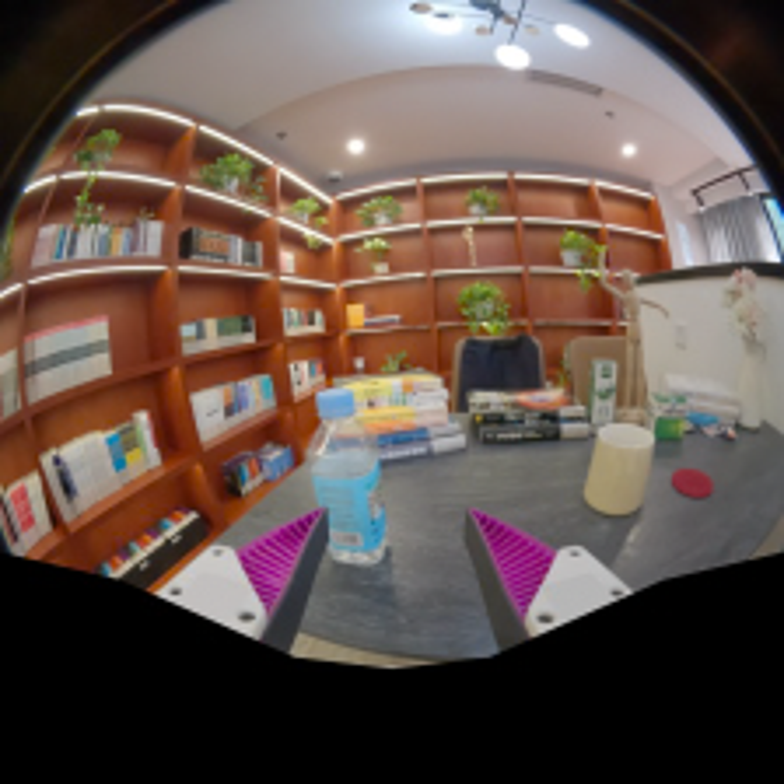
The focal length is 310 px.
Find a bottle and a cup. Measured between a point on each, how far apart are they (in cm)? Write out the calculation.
Bottle: pixel (344, 460), depth ~ 23.7 cm
Cup: pixel (621, 460), depth ~ 24.9 cm
Offset across the image ~ 27.9 cm
Depth offset = 24.9 - 23.7 = 1.2 cm
Distance = sqrt(offset across the image**2 + depth offset**2) = sqrt(27.9**2 + 1.2**2) = 27.9 cm
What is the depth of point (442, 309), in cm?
258.8
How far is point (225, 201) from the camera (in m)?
1.250
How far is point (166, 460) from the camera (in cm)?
108.3
